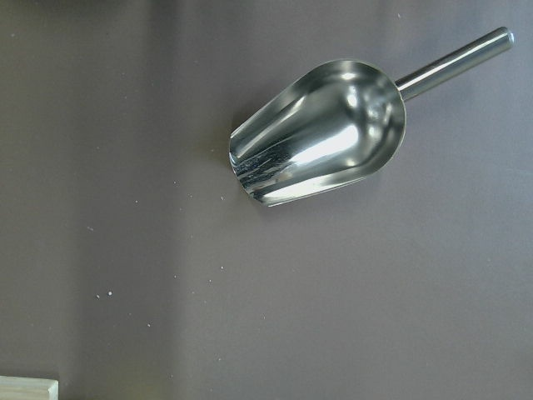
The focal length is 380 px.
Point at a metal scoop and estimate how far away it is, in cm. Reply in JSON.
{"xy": [321, 133], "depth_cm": 31.9}
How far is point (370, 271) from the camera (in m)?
0.359
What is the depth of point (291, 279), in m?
0.355
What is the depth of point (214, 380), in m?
0.358
